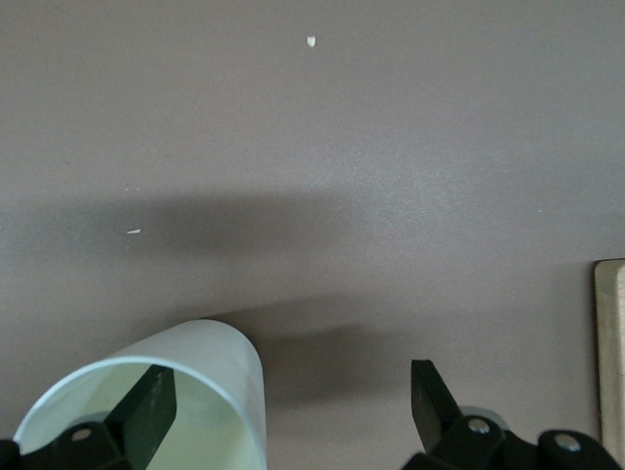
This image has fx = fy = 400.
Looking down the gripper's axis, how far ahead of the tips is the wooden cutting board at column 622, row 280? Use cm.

2.6cm.

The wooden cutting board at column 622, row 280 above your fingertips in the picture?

Yes.

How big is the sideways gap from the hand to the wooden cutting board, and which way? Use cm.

Something like 15.4cm to the right.

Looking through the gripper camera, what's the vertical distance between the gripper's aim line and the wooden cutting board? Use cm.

2.9cm up relative to the gripper axis.

